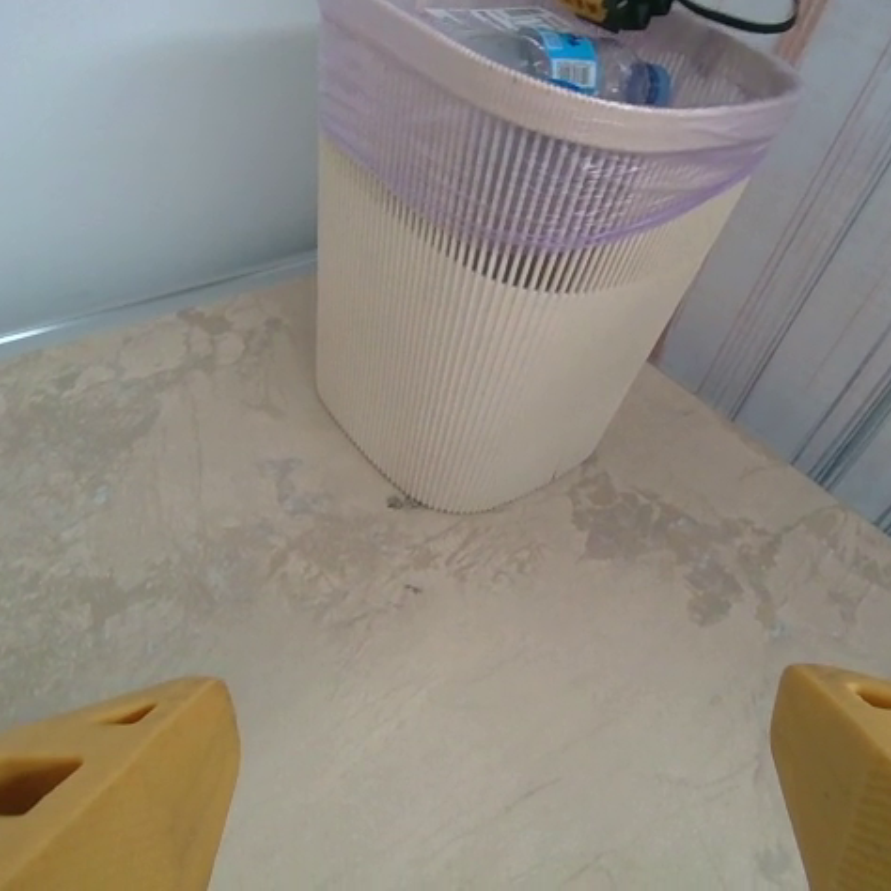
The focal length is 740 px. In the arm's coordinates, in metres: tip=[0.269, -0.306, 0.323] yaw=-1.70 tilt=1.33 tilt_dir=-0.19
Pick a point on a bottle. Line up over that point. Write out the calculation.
Bottle: at (564, 49)
Going straight down, the gripper lands: below the image
Error right in the image: about 0.040 m
Error up in the image: about 0.403 m
Image right, in the arm's axes = (cos(yaw), sin(yaw)) = (cos(-1.70), sin(-1.70)) = (-0.129, -0.992)
Image up, in the arm's axes = (-sin(yaw), cos(yaw)) = (0.992, -0.129)
Move = error right * image right + error up * image up = 0.040 * (-0.129, -0.992) + 0.403 * (0.992, -0.129) = (0.395, -0.092) m
New position = tip + move = (0.269, -0.306) + (0.395, -0.092) = (0.664, -0.398) m
Distance to move = sqrt(0.395^2 + (-0.092)^2) = 0.406 m
Already lined up (within 0.02 m)? 0.406 >= 0.02, so no
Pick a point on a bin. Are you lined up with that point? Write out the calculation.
Bin: at (519, 224)
Going straight down, the gripper lands: below the image
Error right in the image: about 0.025 m
Error up in the image: about 0.275 m
Image right, in the arm's axes = (cos(yaw), sin(yaw)) = (cos(-1.70), sin(-1.70)) = (-0.129, -0.992)
Image up, in the arm's axes = (-sin(yaw), cos(yaw)) = (0.992, -0.129)
Move = error right * image right + error up * image up = 0.025 * (-0.129, -0.992) + 0.275 * (0.992, -0.129) = (0.270, -0.060) m
New position = tip + move = (0.269, -0.306) + (0.270, -0.060) = (0.539, -0.366) m
Distance to move = sqrt(0.270^2 + (-0.060)^2) = 0.277 m
Lined up (within 0.02 m)? 0.277 >= 0.02, so no
